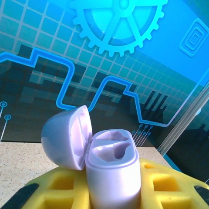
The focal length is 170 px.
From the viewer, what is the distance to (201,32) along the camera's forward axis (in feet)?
1.995

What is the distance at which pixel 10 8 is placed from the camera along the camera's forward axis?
0.356 metres

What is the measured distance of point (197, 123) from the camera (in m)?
0.829

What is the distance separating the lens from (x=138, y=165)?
61 millimetres

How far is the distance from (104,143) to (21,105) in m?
0.462

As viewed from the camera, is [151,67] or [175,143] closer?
[151,67]

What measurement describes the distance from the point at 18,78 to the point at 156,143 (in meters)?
0.742

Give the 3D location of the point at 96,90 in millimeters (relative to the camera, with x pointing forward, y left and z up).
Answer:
(557, 27, 46)

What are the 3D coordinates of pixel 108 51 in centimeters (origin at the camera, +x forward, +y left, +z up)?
(50.0, -1.1, 15.6)

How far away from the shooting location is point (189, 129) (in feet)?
2.796

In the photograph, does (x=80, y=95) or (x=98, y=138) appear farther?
(x=80, y=95)

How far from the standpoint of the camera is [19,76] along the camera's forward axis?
0.435 meters

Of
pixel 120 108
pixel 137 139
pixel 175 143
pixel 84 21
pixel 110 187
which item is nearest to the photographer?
pixel 110 187

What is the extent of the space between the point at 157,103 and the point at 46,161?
489 millimetres

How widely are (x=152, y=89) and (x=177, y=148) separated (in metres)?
0.422

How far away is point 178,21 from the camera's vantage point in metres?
0.540

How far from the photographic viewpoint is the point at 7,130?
499 millimetres

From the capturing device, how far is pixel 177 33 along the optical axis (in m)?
0.566

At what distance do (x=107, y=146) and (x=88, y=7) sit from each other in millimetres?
426

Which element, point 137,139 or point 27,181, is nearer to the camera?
point 27,181

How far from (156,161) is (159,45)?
21.26 inches

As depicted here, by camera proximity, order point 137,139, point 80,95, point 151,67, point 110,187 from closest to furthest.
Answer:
point 110,187 → point 80,95 → point 151,67 → point 137,139

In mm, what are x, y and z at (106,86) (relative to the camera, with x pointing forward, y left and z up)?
(564, -6, 60)
